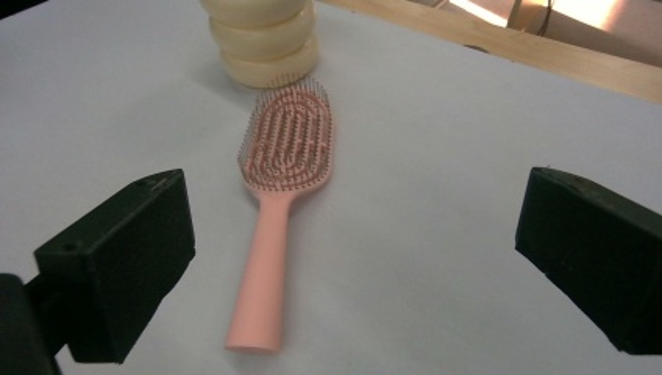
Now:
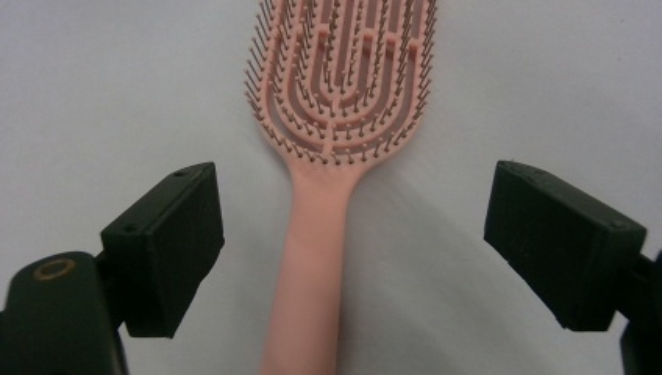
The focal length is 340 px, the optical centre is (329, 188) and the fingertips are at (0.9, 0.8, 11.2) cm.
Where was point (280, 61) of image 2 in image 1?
[256, 156]
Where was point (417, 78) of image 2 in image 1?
[325, 158]
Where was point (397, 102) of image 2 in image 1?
[315, 167]
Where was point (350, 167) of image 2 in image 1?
[290, 191]
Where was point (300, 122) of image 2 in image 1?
[265, 177]
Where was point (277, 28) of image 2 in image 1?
[255, 144]
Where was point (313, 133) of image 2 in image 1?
[271, 180]
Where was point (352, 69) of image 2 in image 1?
[291, 156]
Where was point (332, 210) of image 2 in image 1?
[280, 210]
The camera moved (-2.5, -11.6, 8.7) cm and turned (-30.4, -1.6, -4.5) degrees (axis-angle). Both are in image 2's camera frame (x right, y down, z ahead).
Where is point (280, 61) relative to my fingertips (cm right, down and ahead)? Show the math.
Same point in image 1: (256, 156)
Lens distortion: small
With the camera's turn undone = (256, 156) rotated by (30.4, 1.6, 4.5) degrees = (262, -63)
Shift in y = -63 − 61 = -124 px
Pixels from centre = -63 − 188 = -251 px
Depth = (focal length × move down − pixels from centre × move ahead) ÷ shift = (340 × (-11.6) − (-251) × 8.7) ÷ (-124) = (-3944 − (-2183.7)) ÷ (-124) = -1760.3 ÷ (-124) = 14.2 cm
Right of the camera = (x − centre x) × depth ÷ focal length = (280 − 329) × 14.2 ÷ 340 = -2.0 cm
Down from the camera = (y − centre y) × depth ÷ focal length = (61 − 188) × 14.2 ÷ 340 = -5.3 cm
Offset = (right, down, depth) − fingertips = (-2.0, -5.3, 14.2) − (0.9, 0.8, 11.2) = (-2.9, -6.1, 3.0) cm
Between the fingers? no
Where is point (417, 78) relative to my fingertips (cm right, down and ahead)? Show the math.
Same point in image 1: (325, 158)
Lens distortion: small
With the camera's turn undone = (325, 158) rotated by (30.4, 1.6, 4.5) degrees = (346, -54)
Shift in y = -54 − 78 = -132 px
Pixels from centre = -54 − 188 = -242 px
Depth = (focal length × move down − pixels from centre × move ahead) ÷ shift = (340 × (-11.6) − (-242) × 8.7) ÷ (-132) = (-3944 − (-2105.4)) ÷ (-132) = -1838.6 ÷ (-132) = 13.9 cm
Right of the camera = (x − centre x) × depth ÷ focal length = (417 − 329) × 13.9 ÷ 340 = 3.6 cm
Down from the camera = (y − centre y) × depth ÷ focal length = (78 − 188) × 13.9 ÷ 340 = -4.5 cm
Offset = (right, down, depth) − fingertips = (3.6, -4.5, 13.9) − (0.9, 0.8, 11.2) = (2.7, -5.3, 2.7) cm
Between the fingers? no
